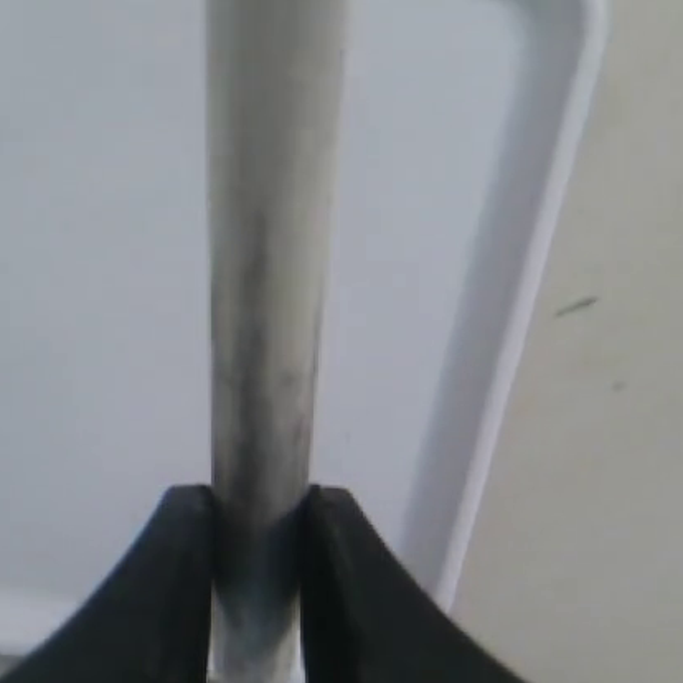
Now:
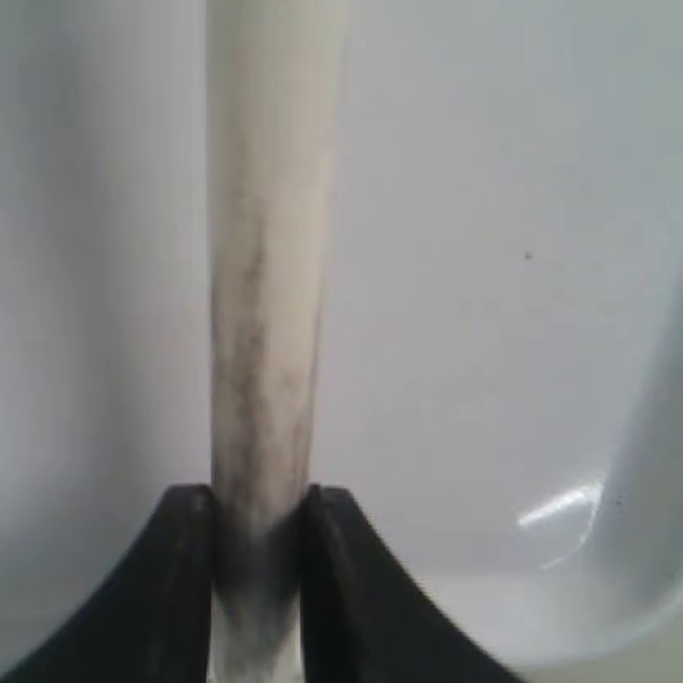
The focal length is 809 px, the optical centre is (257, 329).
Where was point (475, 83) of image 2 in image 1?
[331, 354]
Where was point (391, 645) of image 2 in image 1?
on the gripper
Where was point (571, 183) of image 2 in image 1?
[371, 405]
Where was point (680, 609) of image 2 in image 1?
hidden
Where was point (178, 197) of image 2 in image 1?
[196, 381]
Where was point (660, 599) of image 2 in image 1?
hidden
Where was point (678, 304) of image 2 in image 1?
[422, 474]
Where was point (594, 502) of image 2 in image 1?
hidden
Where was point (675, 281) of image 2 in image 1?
[420, 461]
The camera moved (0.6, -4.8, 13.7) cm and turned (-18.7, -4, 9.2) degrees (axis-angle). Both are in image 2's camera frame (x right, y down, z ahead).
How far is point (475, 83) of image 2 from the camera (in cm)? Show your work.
Same point in image 1: (331, 354)
Lens distortion: small
Corrected for the turn = (331, 354) rotated by (18.7, 4, -9.2) degrees = (375, 65)
Disparity in x = 375 - 475 = -100 px
Pixels from centre = 375 - 257 = 118 px
Depth = (focal length * move right - pixels from centre * move ahead) / disparity = (809 * 0.6 - 118 * 13.7) / (-100) = (485.4 - 1616.6) / (-100) = -1131.2 / (-100) = 11.3 cm
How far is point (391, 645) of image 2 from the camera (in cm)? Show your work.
Same point in image 1: it moves with the camera, so can't triangulate
Depth by eye: about 7.7 cm
